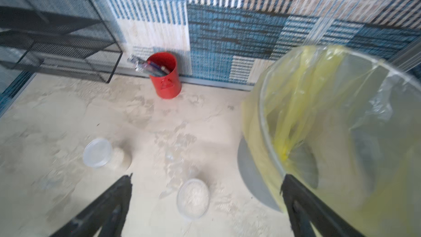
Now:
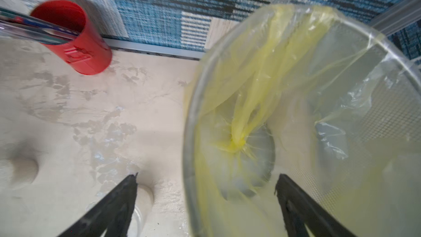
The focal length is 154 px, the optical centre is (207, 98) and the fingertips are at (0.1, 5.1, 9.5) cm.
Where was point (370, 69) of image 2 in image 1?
[380, 83]
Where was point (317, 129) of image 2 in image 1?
[351, 135]
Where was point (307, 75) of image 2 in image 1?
[334, 91]
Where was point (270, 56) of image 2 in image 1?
[303, 77]
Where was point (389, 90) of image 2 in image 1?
[400, 96]
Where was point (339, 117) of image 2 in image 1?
[367, 122]
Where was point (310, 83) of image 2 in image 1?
[338, 99]
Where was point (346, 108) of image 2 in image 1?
[371, 114]
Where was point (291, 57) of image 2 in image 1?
[319, 78]
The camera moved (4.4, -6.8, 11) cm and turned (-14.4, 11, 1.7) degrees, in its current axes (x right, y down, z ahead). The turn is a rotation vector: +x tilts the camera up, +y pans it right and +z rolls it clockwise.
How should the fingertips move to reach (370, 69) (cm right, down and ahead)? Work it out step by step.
In image 1: (380, 83)
Lens distortion: small
Corrected for the turn = (380, 83) rotated by (14.4, -11, -1.7) degrees = (330, 44)
Parallax in x = 330 - 370 = -40 px
Pixels from centre = 330 - 207 = 123 px
Depth = (focal length × move right - pixels from centre × move ahead) / parallax = (154 × 4.4 - 123 × 11) / (-40) = (677.6 - 1353) / (-40) = -675.4 / (-40) = 16.9 cm
Right of the camera ≈ 18.0 cm
Down from the camera ≈ -3.0 cm
Offset = (right, down, depth) - fingertips = (18.0, -3.0, 16.9) - (0.1, 5.1, 9.5) = (17.9, -8.1, 7.4) cm
Between the fingers? no
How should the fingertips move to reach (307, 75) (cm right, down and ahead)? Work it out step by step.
In image 1: (334, 91)
Lens distortion: small
Corrected for the turn = (334, 91) rotated by (14.4, -11, -1.7) degrees = (294, 51)
Parallax in y = 51 - 75 = -24 px
Pixels from centre = 51 - 98 = -47 px
Depth = (focal length × move down - pixels from centre × move ahead) / parallax = (154 × (-6.8) - (-47) × 11) / (-24) = (-1047.2 - (-517)) / (-24) = -530.2 / (-24) = 22.1 cm
Right of the camera = (x - centre x) × depth / focal length = (307 - 207) × 22.1 / 154 = 14.4 cm
Down from the camera = (y - centre y) × depth / focal length = (75 - 98) × 22.1 / 154 = -3.3 cm
Offset = (right, down, depth) - fingertips = (14.4, -3.3, 22.1) - (0.1, 5.1, 9.5) = (14.3, -8.4, 12.6) cm
Between the fingers? no
